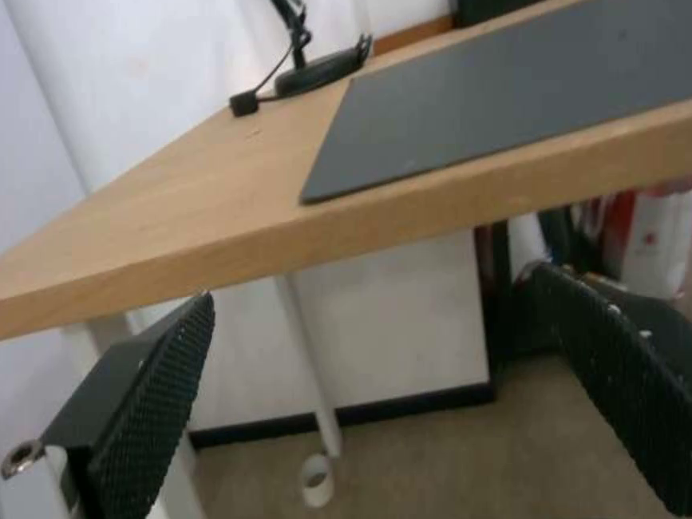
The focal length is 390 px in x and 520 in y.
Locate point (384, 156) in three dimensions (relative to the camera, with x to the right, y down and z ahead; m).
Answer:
(0.024, -0.049, 0.244)

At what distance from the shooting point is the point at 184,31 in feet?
2.762

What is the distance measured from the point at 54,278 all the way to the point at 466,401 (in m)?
1.030

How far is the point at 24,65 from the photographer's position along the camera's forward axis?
2.691ft

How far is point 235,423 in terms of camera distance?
1.258m

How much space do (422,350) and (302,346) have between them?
328mm

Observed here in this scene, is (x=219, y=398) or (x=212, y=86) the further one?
(x=219, y=398)

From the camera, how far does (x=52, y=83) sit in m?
0.911

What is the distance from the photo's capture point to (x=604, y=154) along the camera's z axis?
177 mm

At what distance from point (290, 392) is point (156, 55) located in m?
0.765

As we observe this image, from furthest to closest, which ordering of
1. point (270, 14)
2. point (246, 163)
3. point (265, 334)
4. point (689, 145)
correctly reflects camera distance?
1. point (265, 334)
2. point (270, 14)
3. point (246, 163)
4. point (689, 145)

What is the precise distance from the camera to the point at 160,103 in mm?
905

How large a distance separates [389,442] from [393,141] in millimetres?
926

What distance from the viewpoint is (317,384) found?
108.3cm

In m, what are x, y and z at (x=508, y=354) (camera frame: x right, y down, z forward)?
(0.456, 0.201, 1.099)

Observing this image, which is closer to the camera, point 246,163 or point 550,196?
point 550,196

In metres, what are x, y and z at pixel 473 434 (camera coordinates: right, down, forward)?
(0.330, 0.340, 1.015)

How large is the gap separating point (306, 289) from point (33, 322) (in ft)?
2.525

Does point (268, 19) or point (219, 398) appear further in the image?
point (219, 398)

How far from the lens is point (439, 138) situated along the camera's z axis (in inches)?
9.41

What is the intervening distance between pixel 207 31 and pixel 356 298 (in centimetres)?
58.6

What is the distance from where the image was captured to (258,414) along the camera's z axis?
123.1 cm

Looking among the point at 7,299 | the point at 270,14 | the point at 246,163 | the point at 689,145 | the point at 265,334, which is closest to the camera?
the point at 689,145
